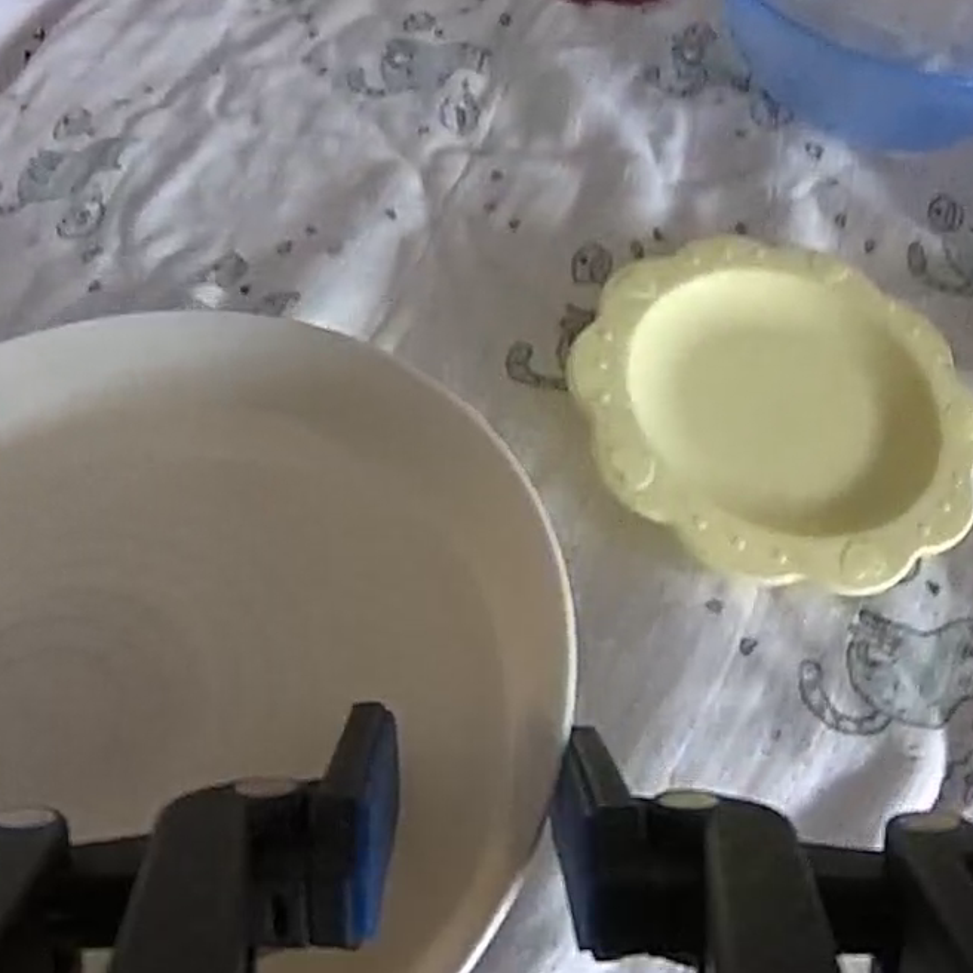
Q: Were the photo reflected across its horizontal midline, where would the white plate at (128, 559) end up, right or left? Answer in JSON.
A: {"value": "left"}
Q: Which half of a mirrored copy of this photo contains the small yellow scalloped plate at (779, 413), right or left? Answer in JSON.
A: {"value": "left"}
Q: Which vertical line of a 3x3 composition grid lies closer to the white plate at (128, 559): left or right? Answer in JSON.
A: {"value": "left"}
